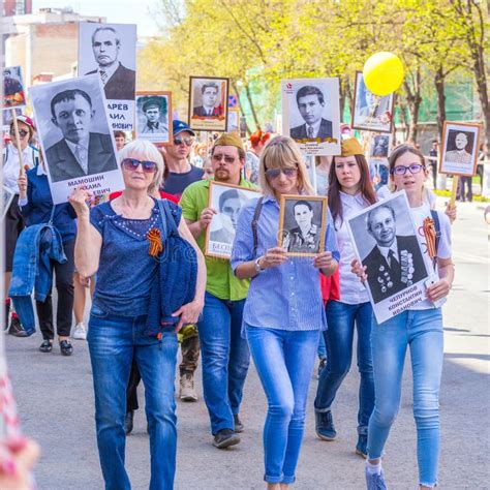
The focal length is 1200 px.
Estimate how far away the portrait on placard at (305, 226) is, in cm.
566.4
